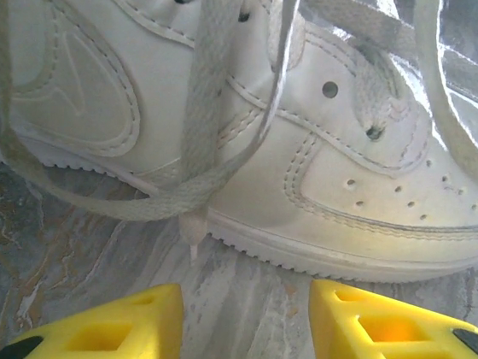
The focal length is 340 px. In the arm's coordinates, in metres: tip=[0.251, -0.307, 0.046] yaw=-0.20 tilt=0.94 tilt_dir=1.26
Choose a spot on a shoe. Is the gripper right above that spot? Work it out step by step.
Shoe: pixel (330, 178)
Spot straight below the gripper: (231, 312)
Error right in the picture ≈ 0.018 m
Error up in the picture ≈ 0.026 m
Picture right, in the arm's axes = (cos(yaw), sin(yaw)) = (cos(-0.20), sin(-0.20)) = (0.980, -0.199)
Picture up, in the arm's axes = (-sin(yaw), cos(yaw)) = (0.199, 0.980)
Move = error right × picture right + error up × picture up = 0.018 × (0.980, -0.199) + 0.026 × (0.199, 0.980) = (0.023, 0.022) m
Goal = tip + move = (0.251, -0.307) + (0.023, 0.022) = (0.274, -0.285) m
Length of the move = √(0.023² + 0.022²) = 0.032 m
Lined up (within 0.02 m)? 0.032 ≥ 0.02, so no
